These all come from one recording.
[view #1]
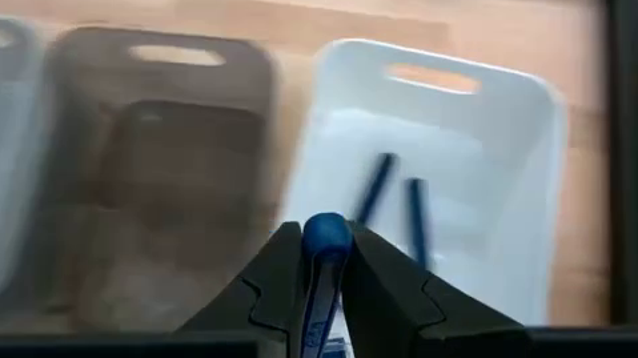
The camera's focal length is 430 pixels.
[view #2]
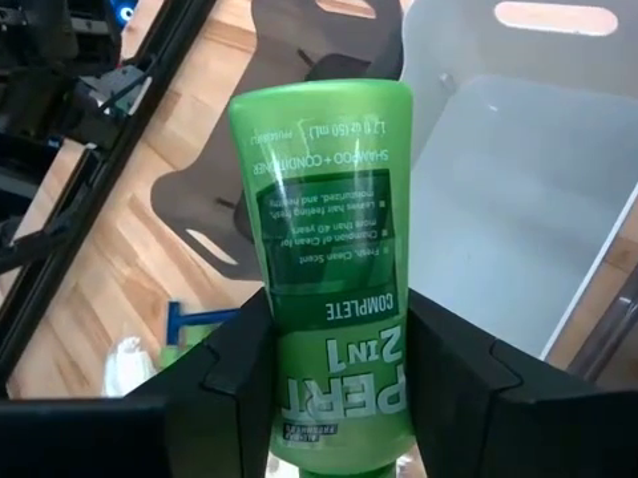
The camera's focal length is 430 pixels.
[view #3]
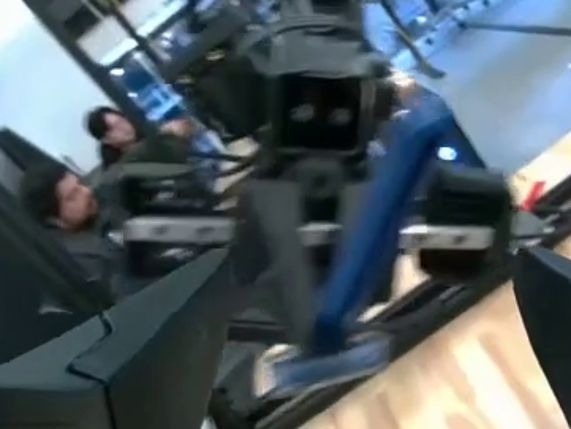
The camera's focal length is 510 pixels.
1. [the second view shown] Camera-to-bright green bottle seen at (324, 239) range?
Along the camera's viewing axis, the bright green bottle seen at (324, 239) is 7.9 cm out.
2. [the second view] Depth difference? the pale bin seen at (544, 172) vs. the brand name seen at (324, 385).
Relative to the camera, the pale bin seen at (544, 172) is deeper than the brand name seen at (324, 385) by 17.2 cm.
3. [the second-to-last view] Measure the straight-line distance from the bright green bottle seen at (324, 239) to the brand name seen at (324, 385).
The vector from the bright green bottle seen at (324, 239) to the brand name seen at (324, 385) has a length of 2.8 cm.
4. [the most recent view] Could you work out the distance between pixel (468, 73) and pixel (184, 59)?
The vector from pixel (468, 73) to pixel (184, 59) has a length of 389.9 cm.
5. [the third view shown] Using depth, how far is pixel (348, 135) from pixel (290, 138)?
The 3D distance between pixel (348, 135) and pixel (290, 138) comes to 2.8 cm.
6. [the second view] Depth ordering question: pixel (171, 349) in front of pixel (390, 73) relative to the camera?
nope
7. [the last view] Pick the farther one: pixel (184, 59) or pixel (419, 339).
Comparing how far pixel (184, 59) and pixel (419, 339) are from the camera, the farther is pixel (419, 339).
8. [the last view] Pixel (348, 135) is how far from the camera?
Pixel (348, 135) is at a depth of 24.5 cm.
